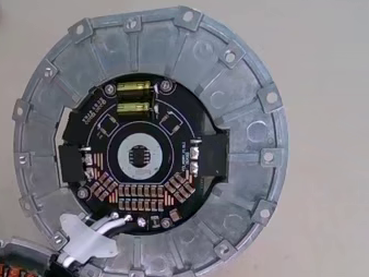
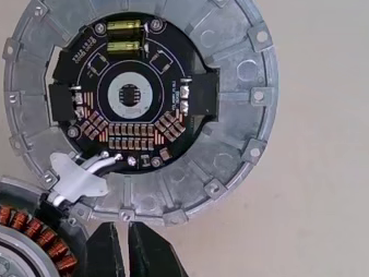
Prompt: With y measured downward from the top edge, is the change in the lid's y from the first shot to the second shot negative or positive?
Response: negative

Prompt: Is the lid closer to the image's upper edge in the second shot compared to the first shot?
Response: yes

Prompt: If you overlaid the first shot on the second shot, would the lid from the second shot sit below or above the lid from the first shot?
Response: above

